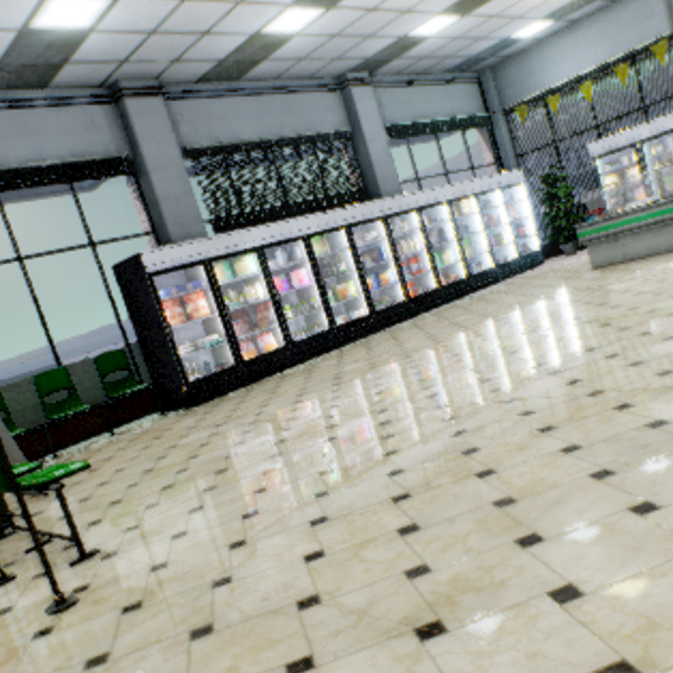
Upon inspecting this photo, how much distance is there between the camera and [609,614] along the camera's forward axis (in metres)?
1.95

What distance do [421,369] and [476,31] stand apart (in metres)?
9.79

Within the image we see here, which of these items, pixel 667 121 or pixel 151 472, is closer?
pixel 151 472

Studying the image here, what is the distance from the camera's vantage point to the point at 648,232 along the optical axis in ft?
36.0

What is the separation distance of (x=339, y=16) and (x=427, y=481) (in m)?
9.44

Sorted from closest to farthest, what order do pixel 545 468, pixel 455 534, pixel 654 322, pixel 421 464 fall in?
pixel 455 534
pixel 545 468
pixel 421 464
pixel 654 322

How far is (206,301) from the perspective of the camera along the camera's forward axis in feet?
34.6

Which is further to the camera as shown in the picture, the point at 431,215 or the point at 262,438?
the point at 431,215

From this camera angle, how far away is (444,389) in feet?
19.0

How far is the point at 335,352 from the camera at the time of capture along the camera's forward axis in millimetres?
11318

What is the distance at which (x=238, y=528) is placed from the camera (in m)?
3.76

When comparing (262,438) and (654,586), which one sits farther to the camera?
(262,438)

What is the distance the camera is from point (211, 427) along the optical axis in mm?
7559

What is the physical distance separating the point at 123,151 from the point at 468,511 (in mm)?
9531

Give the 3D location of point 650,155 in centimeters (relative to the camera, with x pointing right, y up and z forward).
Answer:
(674, 381, 1503)

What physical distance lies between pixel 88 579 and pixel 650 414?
3.14 metres

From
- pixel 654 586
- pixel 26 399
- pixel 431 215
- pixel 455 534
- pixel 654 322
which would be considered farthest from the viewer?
pixel 431 215

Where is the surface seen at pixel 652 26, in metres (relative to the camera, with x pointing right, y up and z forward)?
(6.68, 6.46, 14.98)

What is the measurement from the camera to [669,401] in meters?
3.69

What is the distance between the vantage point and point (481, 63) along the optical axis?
17.0 meters

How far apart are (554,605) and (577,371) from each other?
3.14 meters

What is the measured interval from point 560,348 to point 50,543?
438 cm

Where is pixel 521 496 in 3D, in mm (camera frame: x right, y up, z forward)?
(826, -722, 3012)
